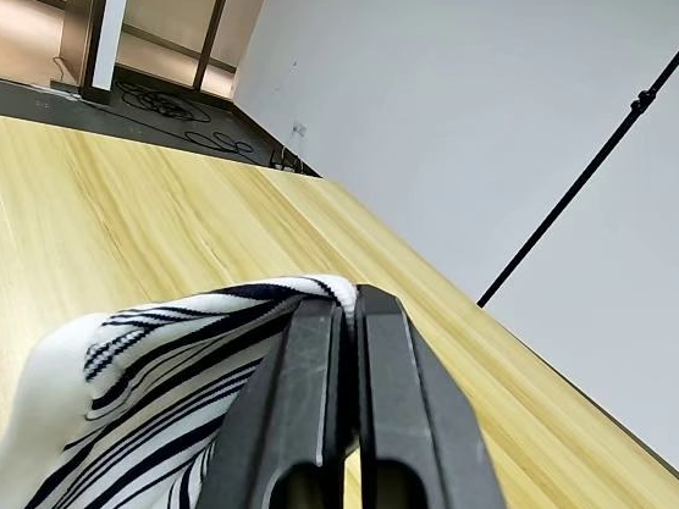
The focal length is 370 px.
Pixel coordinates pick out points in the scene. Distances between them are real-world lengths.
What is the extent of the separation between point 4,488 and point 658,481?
79.6cm

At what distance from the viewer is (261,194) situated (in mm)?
736

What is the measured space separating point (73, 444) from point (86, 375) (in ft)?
0.08

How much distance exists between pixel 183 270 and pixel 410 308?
0.37 m

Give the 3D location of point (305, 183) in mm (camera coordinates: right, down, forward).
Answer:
(-79, -168, 898)

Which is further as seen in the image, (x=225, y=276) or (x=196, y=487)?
(x=225, y=276)

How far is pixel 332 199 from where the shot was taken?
89.6cm

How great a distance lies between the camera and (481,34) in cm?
180.7

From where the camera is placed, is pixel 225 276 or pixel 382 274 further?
pixel 382 274

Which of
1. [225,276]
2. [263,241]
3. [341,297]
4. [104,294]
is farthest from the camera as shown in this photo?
[263,241]

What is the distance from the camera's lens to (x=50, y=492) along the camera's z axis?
0.359 feet

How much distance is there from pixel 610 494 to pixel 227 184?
0.77 meters

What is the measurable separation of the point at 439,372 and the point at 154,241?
48.8 centimetres

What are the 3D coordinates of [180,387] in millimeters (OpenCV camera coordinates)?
(-43, 36, 102)

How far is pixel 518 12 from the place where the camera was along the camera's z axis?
1.70 m

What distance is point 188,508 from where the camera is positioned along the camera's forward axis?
10.3 centimetres

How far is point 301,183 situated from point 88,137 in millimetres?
404

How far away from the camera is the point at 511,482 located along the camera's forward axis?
1.331 feet

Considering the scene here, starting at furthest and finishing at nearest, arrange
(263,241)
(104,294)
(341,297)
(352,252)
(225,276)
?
1. (352,252)
2. (263,241)
3. (225,276)
4. (104,294)
5. (341,297)

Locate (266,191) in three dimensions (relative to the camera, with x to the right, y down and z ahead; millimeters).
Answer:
(-145, -127, 762)

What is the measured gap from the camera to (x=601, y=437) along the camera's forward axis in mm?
572

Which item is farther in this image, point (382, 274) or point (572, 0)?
point (572, 0)

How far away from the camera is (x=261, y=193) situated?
0.74 m
